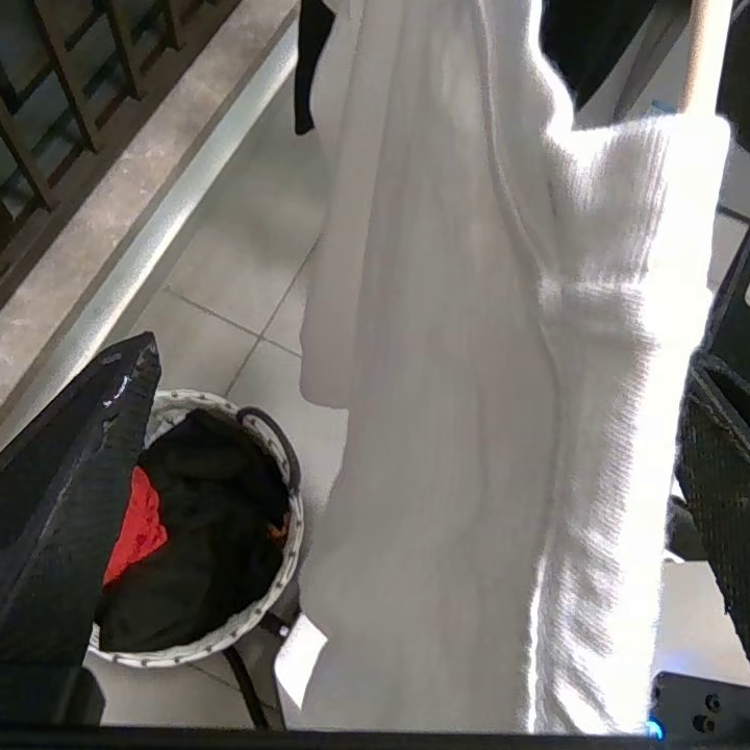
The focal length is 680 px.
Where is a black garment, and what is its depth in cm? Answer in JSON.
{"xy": [196, 581], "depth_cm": 91.7}
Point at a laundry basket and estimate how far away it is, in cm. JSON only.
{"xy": [256, 425], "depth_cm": 95.8}
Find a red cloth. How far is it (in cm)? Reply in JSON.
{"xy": [141, 540], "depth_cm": 89.4}
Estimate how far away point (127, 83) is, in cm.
112.6
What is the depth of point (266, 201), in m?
1.518
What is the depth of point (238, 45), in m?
1.262
